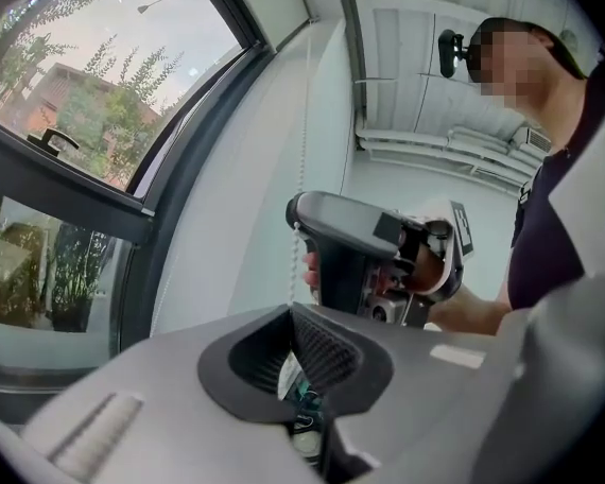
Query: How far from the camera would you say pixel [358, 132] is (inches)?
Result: 56.7 inches
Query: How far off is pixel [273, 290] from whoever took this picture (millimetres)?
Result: 361 millimetres
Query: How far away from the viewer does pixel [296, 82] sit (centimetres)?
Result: 31.4 centimetres
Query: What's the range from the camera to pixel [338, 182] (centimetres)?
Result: 87.4 centimetres
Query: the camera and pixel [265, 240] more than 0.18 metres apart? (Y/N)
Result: Y
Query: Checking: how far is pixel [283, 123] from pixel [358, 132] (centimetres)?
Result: 160.5 centimetres
